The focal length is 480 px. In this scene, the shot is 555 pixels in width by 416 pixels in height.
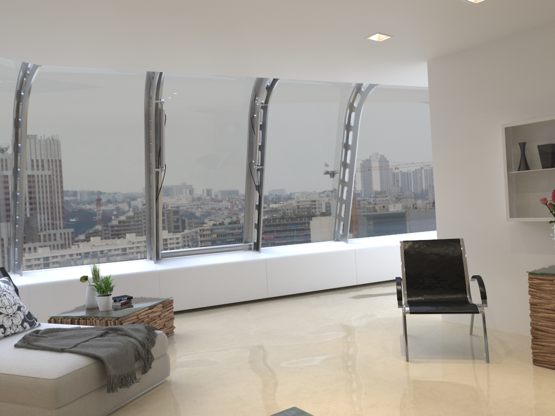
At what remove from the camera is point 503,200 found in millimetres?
4755

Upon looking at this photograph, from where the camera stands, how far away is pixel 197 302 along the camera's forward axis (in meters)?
6.58

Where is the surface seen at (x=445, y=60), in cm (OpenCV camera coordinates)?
(181, -159, 518)

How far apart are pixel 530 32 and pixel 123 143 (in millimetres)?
4792

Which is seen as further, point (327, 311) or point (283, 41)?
point (327, 311)

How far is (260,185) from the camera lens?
275 inches

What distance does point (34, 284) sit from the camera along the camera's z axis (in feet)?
19.0

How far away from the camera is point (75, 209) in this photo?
6249 mm

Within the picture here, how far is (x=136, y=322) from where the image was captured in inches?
189

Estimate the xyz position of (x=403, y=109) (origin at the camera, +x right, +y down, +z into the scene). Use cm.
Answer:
(207, -163, 790)

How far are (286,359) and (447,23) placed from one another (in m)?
3.30

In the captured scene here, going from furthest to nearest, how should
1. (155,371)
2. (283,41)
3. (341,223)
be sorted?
(341,223) → (283,41) → (155,371)

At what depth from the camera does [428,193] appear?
8650mm

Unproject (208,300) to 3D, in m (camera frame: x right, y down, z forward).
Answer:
(-0.95, 1.28, 6.64)

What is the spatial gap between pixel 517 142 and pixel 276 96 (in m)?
3.46

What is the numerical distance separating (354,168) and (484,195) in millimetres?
2784

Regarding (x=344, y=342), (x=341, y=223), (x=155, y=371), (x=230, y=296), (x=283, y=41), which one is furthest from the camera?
(x=341, y=223)

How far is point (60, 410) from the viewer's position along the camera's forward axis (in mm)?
2978

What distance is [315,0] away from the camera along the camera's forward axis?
3558mm

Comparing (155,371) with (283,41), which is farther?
(283,41)

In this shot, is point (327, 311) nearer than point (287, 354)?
No

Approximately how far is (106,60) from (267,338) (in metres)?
3.24

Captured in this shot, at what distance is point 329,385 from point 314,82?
4522 mm
